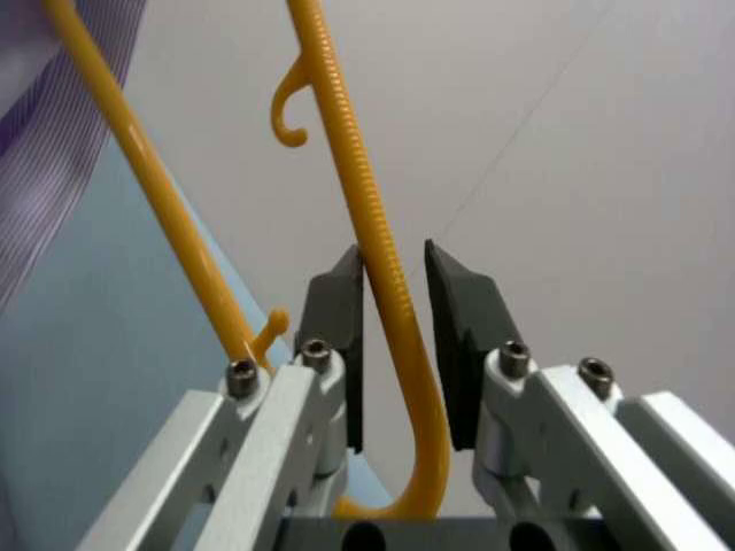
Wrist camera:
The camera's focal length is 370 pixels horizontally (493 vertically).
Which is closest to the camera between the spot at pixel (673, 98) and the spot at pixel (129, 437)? The spot at pixel (129, 437)
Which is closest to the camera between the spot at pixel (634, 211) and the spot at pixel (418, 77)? The spot at pixel (634, 211)
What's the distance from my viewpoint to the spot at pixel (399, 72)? 29.5 inches
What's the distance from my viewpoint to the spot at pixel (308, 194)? 27.9 inches
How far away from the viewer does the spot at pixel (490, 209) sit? 25.8 inches
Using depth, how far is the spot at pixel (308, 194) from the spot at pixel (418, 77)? 10.9 inches
